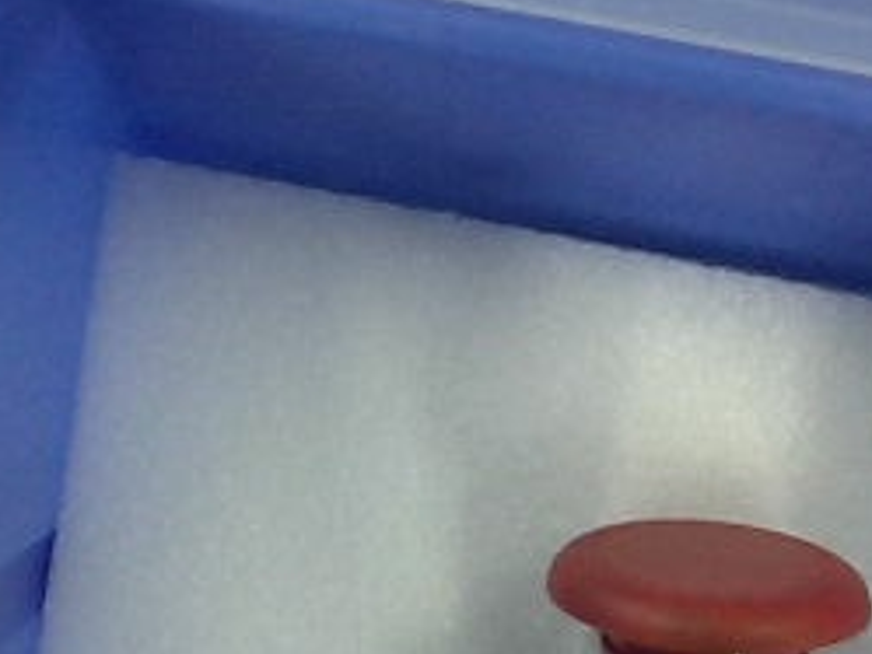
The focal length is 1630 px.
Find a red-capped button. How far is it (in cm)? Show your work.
Position in the image: (695, 603)
Endpoints: (558, 605), (870, 605)
Size in the image = 870 - 558 = 312 px
Real size: about 3.9 cm
Distance = focal length * real size / size in the image = 1630 * 3.9 / 312 = 20.4 cm
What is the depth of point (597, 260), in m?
0.21
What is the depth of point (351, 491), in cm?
22.1
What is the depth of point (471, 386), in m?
0.22
